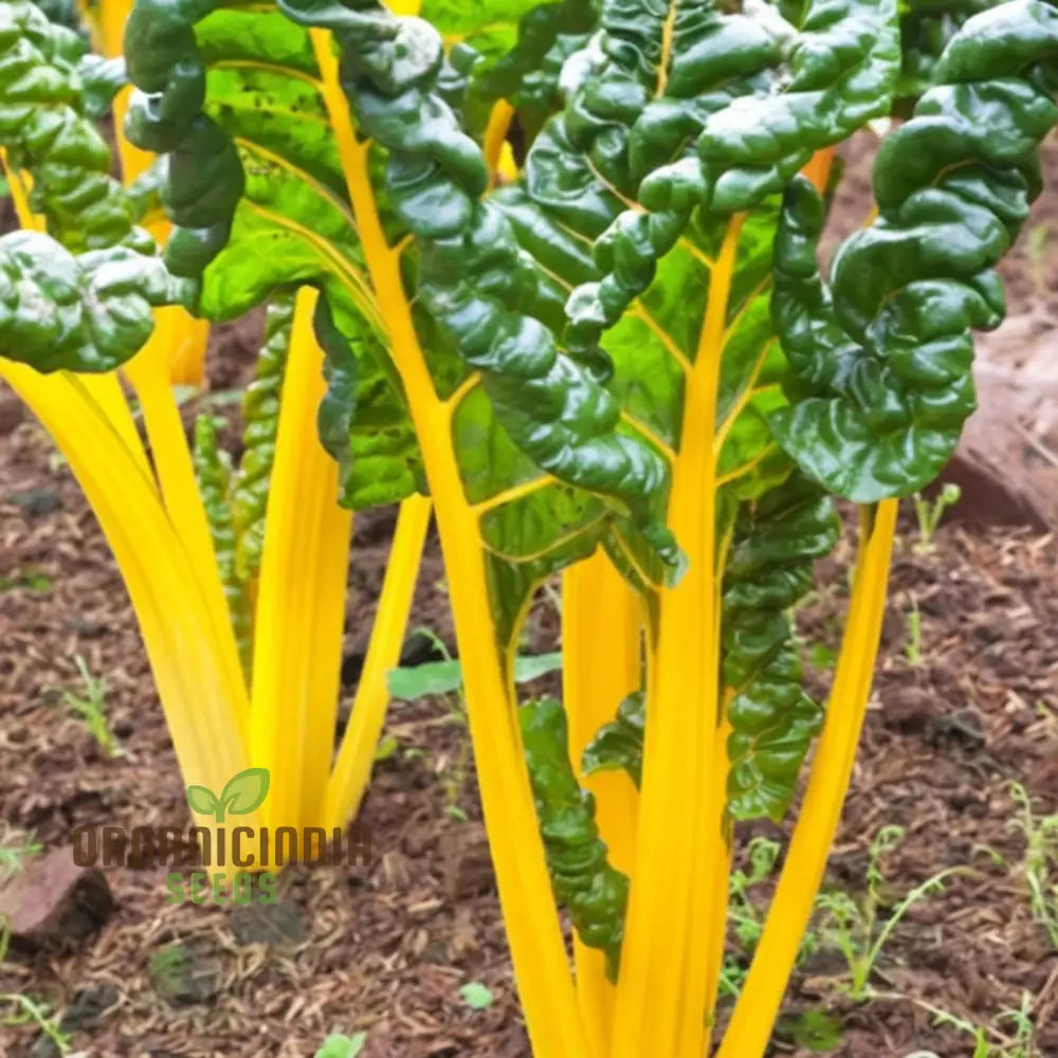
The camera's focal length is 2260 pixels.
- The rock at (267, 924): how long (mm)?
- 31 millimeters
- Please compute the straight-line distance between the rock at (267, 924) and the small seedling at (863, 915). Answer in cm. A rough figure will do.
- 24 centimeters
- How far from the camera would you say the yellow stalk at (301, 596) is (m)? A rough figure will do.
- 0.91 meters
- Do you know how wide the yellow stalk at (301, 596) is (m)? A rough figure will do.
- 0.03 meters
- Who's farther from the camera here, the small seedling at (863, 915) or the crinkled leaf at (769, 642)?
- The small seedling
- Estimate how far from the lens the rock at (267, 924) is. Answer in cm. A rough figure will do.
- 91 centimeters
